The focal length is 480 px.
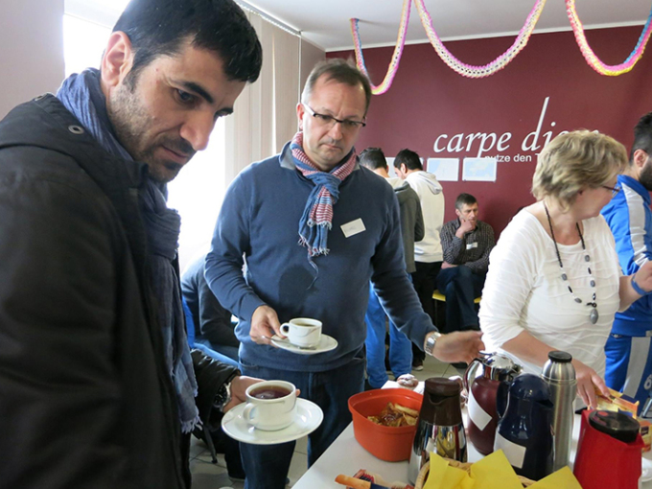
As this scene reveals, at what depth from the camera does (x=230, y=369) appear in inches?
42.4

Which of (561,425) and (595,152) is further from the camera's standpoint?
(595,152)

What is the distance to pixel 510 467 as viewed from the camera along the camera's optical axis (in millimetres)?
931

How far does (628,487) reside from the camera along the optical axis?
0.97 metres

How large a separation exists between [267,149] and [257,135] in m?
0.26

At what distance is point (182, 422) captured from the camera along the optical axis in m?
0.87

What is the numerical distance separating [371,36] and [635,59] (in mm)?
2607

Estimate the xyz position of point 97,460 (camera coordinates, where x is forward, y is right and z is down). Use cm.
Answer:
(52, -25, 24)

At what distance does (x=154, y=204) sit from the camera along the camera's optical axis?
2.46 feet

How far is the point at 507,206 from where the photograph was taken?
219 inches

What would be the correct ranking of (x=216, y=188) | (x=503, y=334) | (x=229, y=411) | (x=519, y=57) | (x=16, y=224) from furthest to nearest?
(x=519, y=57)
(x=216, y=188)
(x=503, y=334)
(x=229, y=411)
(x=16, y=224)

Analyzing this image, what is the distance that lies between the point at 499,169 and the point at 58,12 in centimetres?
475

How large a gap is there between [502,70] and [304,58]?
2225mm

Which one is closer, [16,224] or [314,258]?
[16,224]

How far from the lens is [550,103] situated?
527 cm

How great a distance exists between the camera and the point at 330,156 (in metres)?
1.58

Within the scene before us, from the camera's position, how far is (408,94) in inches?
229

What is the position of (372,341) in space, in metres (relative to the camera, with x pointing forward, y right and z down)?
(3.57, 0.34, 0.71)

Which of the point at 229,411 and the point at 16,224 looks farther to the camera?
the point at 229,411

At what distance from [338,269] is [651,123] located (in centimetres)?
175

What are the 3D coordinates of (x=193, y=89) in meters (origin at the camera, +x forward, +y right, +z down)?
(0.75, -0.21, -0.24)

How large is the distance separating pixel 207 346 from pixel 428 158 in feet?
13.4

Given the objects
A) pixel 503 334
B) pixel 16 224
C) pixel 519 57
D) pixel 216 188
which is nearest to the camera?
pixel 16 224
